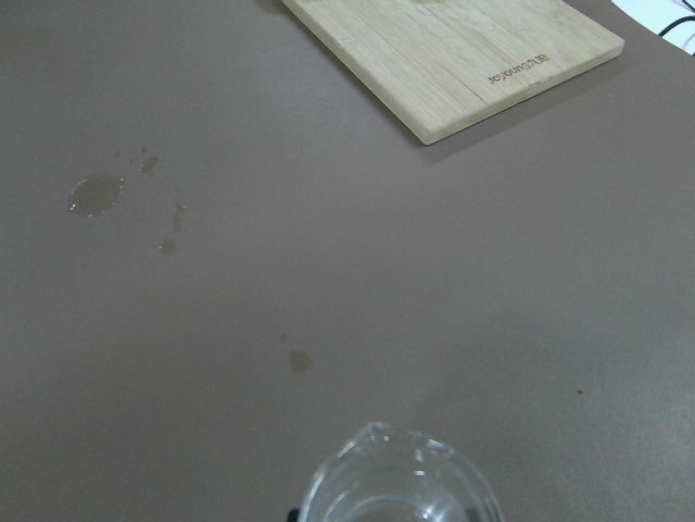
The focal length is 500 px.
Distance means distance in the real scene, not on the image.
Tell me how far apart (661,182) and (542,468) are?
10.27 inches

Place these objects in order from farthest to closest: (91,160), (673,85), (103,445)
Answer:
(673,85) > (91,160) > (103,445)

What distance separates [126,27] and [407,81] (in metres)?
0.314

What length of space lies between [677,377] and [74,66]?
57.9 cm

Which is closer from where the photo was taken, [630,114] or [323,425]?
[323,425]

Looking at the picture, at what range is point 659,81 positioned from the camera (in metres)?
0.477

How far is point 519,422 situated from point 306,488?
132 millimetres

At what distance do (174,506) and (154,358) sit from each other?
3.62 inches

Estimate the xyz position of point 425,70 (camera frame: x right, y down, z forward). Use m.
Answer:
(0.070, -0.174, 0.462)

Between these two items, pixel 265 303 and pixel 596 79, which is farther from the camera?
pixel 596 79

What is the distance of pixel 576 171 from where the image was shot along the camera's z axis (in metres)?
0.414

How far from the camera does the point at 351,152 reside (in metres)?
0.428

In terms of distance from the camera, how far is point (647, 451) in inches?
11.49

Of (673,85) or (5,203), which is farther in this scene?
(673,85)

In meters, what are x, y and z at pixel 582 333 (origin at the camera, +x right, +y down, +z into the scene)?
(0.155, 0.049, 0.334)

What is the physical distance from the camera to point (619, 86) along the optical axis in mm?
473

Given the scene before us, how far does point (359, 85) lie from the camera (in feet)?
1.568

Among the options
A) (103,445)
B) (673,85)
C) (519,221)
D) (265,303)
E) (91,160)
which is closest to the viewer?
(103,445)

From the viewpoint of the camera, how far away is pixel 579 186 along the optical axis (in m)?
0.405

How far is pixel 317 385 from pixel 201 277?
4.62 inches

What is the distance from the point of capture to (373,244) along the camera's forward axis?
1.232 feet

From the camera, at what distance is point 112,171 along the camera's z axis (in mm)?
419

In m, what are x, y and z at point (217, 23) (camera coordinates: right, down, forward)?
(-0.141, -0.253, 0.538)
